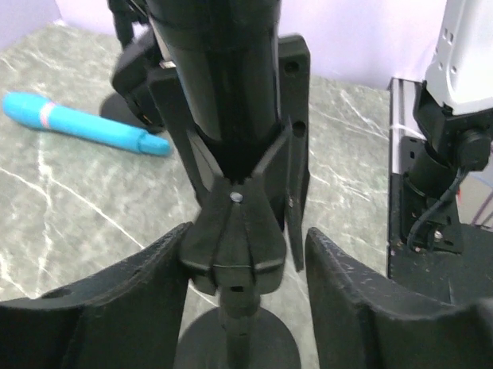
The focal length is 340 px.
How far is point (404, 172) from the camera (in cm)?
46.0
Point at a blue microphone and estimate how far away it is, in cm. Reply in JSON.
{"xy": [29, 107], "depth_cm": 45.6}
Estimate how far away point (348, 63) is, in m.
0.656
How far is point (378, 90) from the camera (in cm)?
62.7
